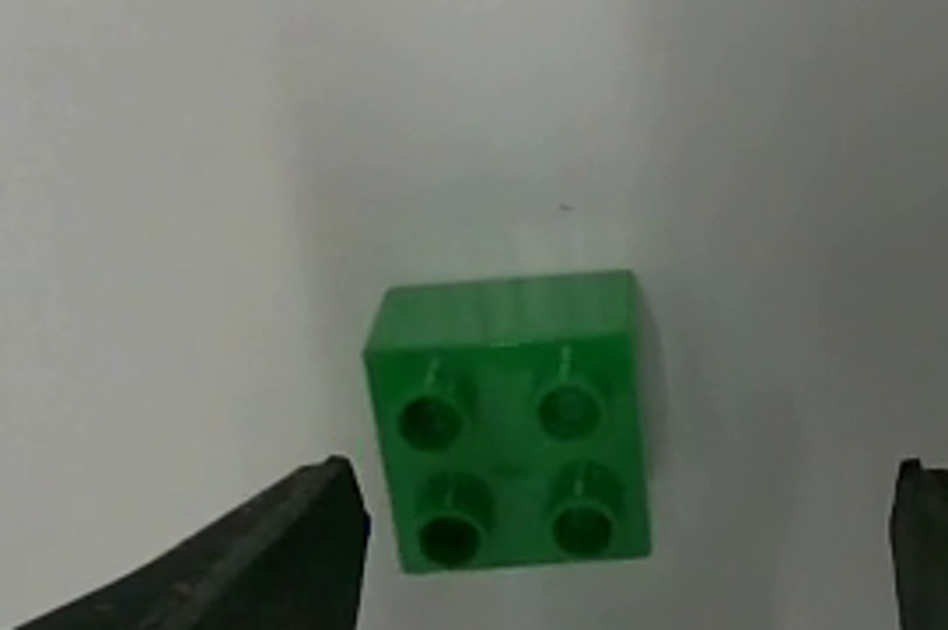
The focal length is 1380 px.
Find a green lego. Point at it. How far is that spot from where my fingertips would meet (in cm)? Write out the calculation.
Where the fingertips would meet: pixel (622, 498), depth ≈ 14.9 cm
Green lego: pixel (515, 421), depth ≈ 16.3 cm
Forward = object depth - fingertip depth = 16.3 - 14.9 = 1.4 cm
Right of the fingertips ≈ -1.3 cm
Down from the fingertips ≈ -0.7 cm
Distance = √(forward² + right² + down²) = √(1.4² + (-1.3)² + (-0.7)²) = 2.0 cm
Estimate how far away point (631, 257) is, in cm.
17.3
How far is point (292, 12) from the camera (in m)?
0.160
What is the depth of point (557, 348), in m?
0.159
